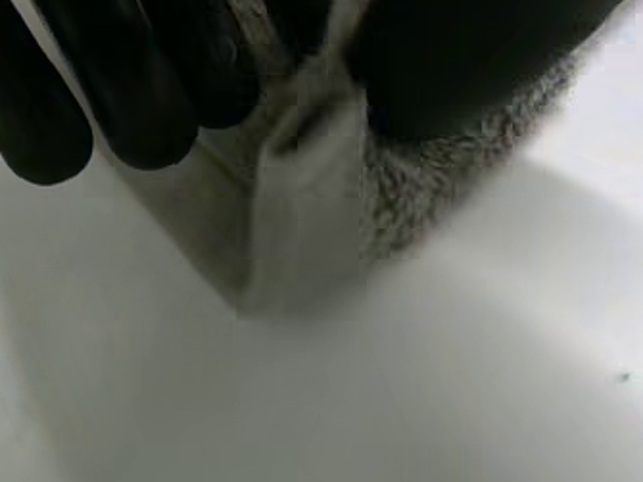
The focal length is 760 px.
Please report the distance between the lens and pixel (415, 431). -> 10.4 cm.
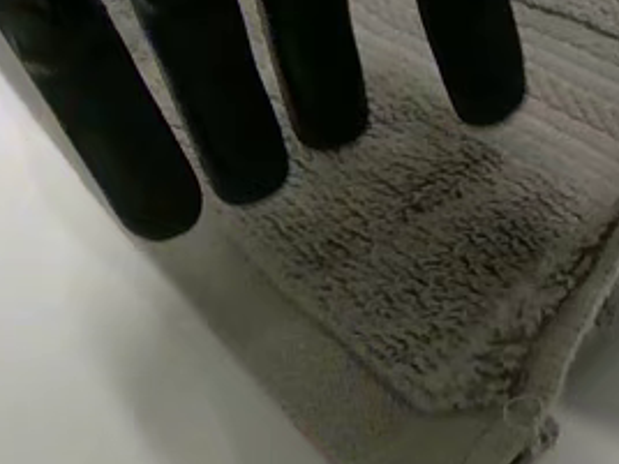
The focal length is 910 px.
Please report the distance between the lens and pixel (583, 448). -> 13.2 cm.
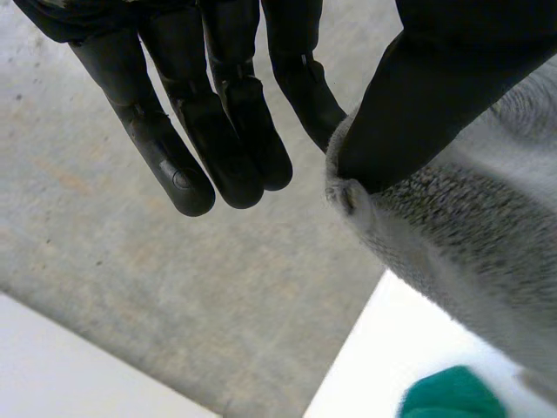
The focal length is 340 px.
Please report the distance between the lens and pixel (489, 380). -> 34.2 cm.
